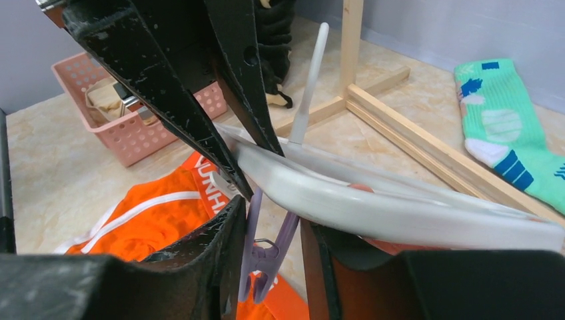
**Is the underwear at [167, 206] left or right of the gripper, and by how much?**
13.0 cm to the left

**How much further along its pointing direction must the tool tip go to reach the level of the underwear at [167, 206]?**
~9.7 cm

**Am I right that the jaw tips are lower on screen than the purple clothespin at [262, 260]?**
nope

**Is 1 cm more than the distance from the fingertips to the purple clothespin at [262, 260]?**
nope

